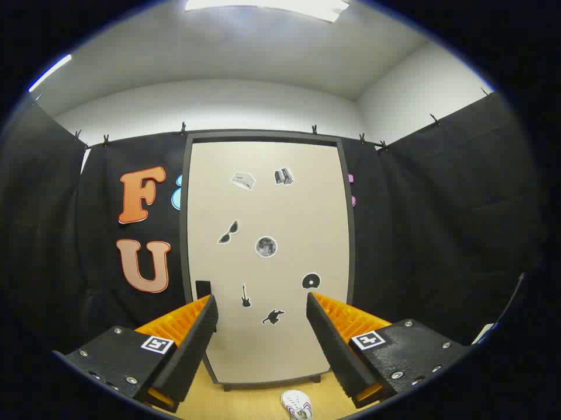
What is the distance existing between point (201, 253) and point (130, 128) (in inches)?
57.09

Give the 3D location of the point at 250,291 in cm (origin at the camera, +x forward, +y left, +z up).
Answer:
(33.8, 5.5, -18.2)

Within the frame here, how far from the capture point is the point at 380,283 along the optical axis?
975mm

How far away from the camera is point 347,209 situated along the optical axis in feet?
1.36

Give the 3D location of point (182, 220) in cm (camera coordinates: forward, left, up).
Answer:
(34.7, 19.5, -2.4)

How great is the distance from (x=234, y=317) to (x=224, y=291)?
0.07 m

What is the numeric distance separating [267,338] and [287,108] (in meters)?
1.77

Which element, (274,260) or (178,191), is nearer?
(274,260)

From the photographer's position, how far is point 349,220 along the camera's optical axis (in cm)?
41.1

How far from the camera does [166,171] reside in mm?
796

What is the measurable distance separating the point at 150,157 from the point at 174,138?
0.577 feet

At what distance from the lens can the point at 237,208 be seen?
0.37 meters

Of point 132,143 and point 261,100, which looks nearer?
point 132,143

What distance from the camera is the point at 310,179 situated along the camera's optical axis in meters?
0.41

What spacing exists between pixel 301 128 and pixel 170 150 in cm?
105.9

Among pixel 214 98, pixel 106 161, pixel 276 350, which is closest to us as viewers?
pixel 276 350

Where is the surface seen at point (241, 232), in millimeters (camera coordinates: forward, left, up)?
(361, 74, -50)

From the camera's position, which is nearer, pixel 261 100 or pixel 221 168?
pixel 221 168

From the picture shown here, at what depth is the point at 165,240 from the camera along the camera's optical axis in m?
0.71

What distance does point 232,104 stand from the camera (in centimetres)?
132.2

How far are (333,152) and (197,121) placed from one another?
1.21 meters

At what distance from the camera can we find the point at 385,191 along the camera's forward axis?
1129mm

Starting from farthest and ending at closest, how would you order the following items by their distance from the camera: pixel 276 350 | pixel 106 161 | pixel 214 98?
pixel 214 98 > pixel 106 161 > pixel 276 350
